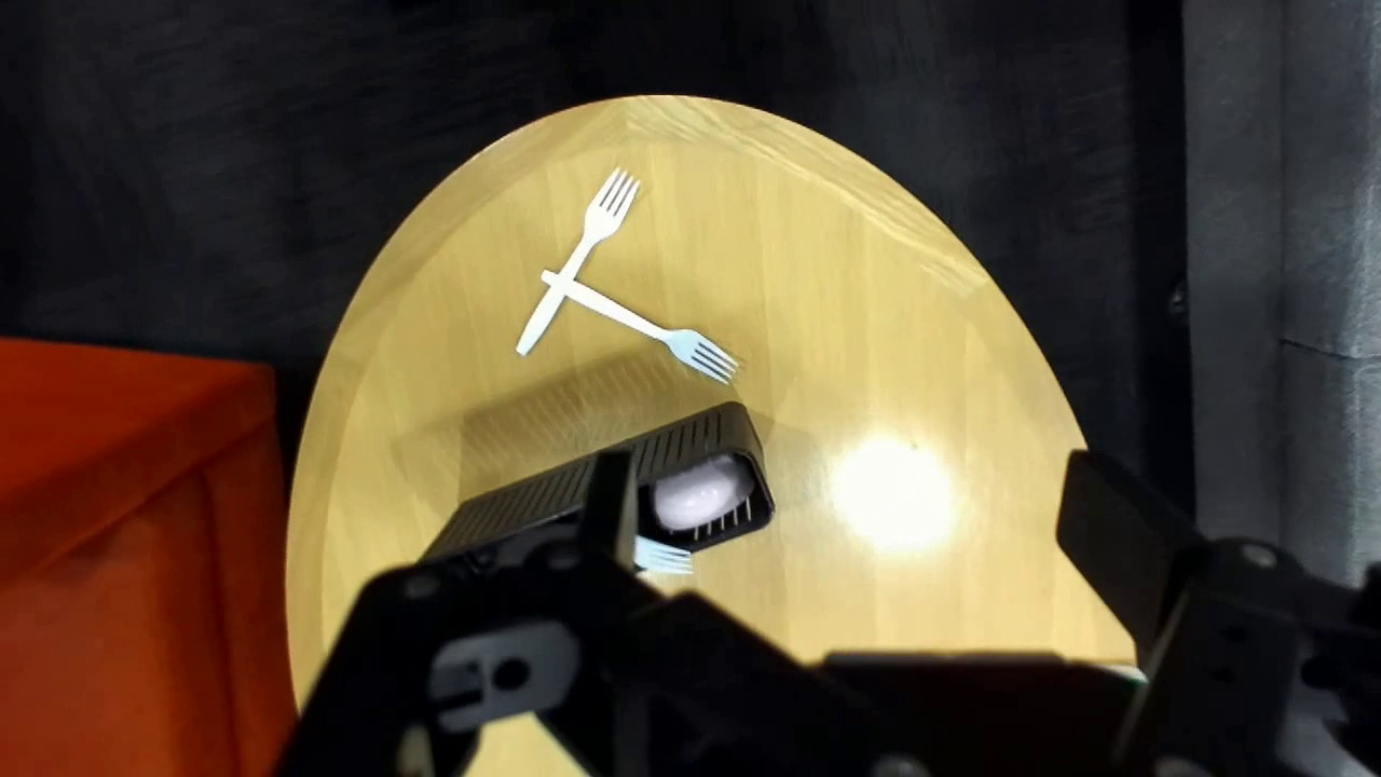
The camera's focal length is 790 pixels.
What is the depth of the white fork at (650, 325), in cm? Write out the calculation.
Real size ≈ 15.5 cm
Endpoints: (560, 276), (734, 371)
Size in the image = sqrt((734 - 560)^2 + (371 - 276)^2) = 198 px
Distance from the camera = focal length * real size / size in the image = 790 * 15.5 / 198 = 61.8 cm
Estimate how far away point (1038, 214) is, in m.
1.13
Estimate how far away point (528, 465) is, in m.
0.66
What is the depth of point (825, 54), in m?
1.07
